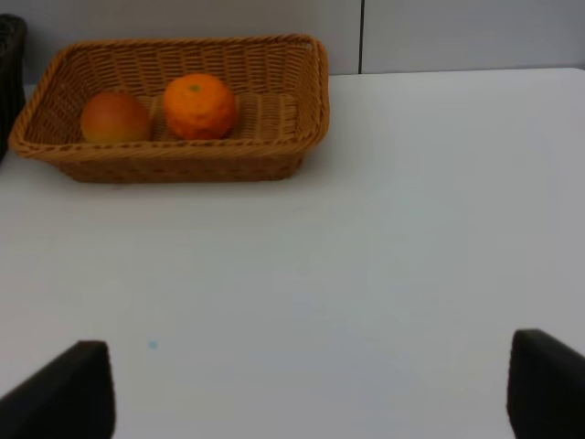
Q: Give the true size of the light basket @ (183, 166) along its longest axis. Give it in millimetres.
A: 305 mm
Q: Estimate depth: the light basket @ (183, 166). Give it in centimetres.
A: 53.4 cm
